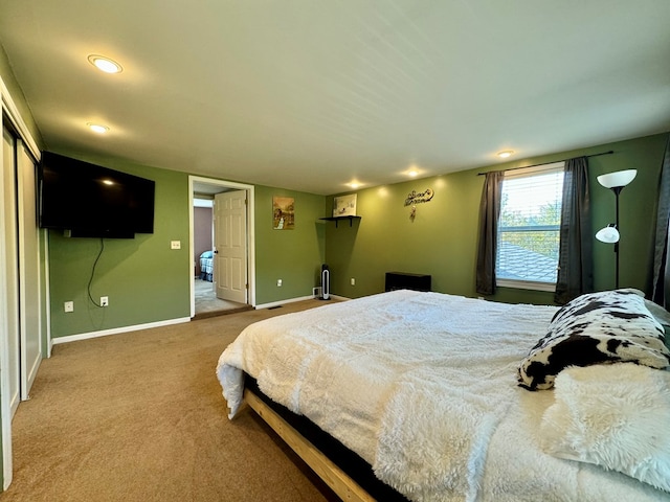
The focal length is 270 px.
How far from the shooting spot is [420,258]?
4.44 m

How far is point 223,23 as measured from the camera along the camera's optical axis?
4.43 feet

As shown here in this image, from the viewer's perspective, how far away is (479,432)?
2.53 ft

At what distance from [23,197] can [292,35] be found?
245 cm

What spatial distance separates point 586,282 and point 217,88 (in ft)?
13.4

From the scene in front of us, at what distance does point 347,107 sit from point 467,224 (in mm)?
2642

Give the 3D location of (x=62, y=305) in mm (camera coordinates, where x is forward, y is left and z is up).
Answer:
(3223, 3308, -667)

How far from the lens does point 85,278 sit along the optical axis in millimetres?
3354

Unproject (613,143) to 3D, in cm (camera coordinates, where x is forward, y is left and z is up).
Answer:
(286, -300, 115)

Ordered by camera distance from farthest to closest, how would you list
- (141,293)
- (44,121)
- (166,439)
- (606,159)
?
1. (141,293)
2. (606,159)
3. (44,121)
4. (166,439)

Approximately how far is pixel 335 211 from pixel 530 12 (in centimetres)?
459

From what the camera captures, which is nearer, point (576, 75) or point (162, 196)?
point (576, 75)

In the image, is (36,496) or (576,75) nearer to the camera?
(36,496)

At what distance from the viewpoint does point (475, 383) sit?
1.00 metres

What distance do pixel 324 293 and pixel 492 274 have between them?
3236 millimetres

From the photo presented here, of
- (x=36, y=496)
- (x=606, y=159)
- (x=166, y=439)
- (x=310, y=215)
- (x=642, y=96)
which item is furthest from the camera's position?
(x=310, y=215)

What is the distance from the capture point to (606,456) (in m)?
0.61

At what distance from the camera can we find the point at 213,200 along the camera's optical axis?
559 centimetres

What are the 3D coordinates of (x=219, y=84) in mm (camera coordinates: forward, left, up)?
(1855, 808, 1166)

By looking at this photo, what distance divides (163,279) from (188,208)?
45.1 inches

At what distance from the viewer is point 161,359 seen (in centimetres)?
277

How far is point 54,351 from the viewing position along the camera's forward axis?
292 cm

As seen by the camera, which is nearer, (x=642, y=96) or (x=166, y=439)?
(x=166, y=439)
